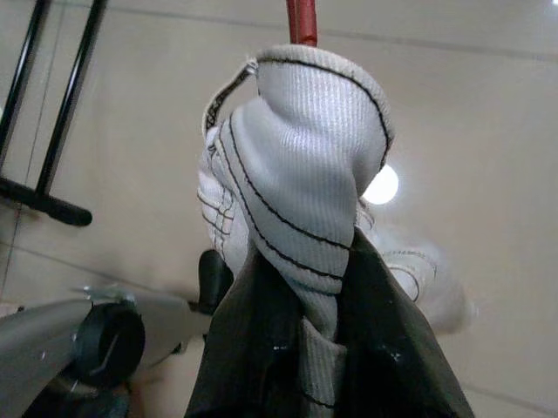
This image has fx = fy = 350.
1. The grey garment at <296, 219> — depth? Round it. Say it as you would aloud.
Six centimetres.
2. the point at <181, 273> vs the point at <503, 281>, which is further away
The point at <181, 273>.
3. Now determine: the point at <61, 33> or the point at <302, 205>, which is farther from the camera?
The point at <61, 33>.
